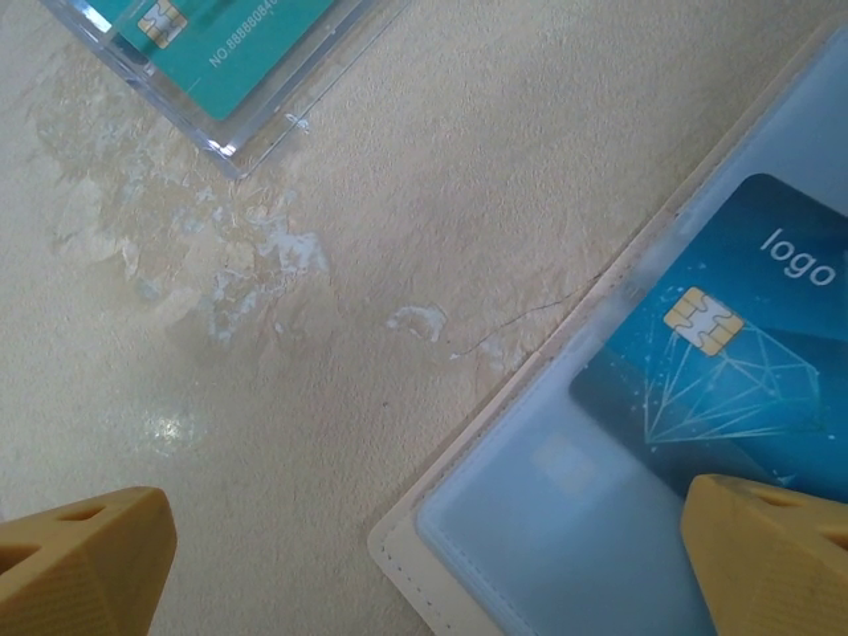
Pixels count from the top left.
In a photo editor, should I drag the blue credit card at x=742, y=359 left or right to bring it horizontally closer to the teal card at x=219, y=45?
left
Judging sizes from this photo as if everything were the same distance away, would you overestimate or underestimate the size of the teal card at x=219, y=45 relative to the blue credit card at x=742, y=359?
underestimate
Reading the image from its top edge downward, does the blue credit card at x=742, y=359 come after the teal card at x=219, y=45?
yes
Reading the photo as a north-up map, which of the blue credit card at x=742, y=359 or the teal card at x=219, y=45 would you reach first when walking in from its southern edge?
the blue credit card
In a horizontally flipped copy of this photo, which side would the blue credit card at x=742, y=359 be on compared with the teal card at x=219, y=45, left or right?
left
